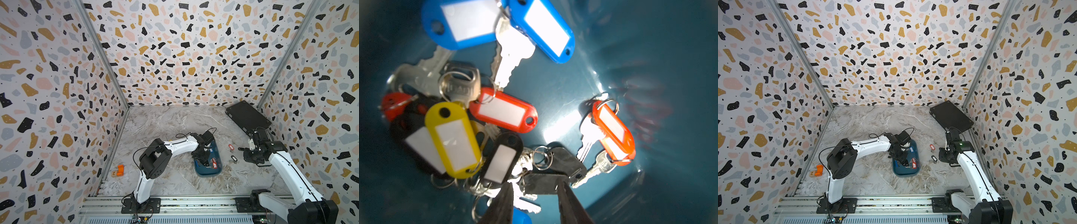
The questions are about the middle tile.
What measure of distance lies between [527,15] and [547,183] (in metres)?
0.119

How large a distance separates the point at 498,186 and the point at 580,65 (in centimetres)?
10.9

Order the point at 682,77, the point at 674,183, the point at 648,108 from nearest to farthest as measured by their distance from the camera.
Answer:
the point at 682,77 < the point at 648,108 < the point at 674,183

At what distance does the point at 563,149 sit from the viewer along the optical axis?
0.107 meters

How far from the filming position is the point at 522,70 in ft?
0.281

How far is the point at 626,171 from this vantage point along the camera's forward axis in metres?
0.136

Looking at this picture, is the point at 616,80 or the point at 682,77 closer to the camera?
the point at 682,77

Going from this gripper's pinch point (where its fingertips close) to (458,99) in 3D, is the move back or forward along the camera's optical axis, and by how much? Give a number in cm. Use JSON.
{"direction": "back", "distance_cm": 1.7}

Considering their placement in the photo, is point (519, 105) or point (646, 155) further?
point (646, 155)

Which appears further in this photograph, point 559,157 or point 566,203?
point 559,157

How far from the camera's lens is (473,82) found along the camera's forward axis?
0.256 feet

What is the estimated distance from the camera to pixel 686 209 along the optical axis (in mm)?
105

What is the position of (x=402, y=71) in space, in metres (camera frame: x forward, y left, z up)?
(0.071, 0.076, 0.024)

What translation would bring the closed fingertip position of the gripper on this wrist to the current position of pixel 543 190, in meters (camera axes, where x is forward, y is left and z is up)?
(0.021, -0.006, -0.014)

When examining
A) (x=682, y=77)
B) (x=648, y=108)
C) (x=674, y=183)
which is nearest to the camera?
(x=682, y=77)

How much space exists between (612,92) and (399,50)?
0.457 ft

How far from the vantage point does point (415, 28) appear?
2.65 inches

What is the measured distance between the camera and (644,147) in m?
0.114

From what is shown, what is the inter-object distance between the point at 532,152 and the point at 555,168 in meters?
0.026

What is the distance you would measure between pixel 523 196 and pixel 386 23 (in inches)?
5.52

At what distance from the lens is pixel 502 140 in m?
0.092

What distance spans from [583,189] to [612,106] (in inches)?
3.36

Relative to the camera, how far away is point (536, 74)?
8.8 centimetres

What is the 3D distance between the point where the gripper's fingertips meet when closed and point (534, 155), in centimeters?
2.3

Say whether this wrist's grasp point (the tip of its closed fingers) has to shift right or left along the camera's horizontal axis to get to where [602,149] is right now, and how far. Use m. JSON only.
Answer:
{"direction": "right", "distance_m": 0.063}

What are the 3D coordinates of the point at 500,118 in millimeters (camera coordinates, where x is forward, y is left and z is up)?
(88, 25, -1)

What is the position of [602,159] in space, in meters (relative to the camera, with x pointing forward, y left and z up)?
(0.123, -0.065, -0.039)
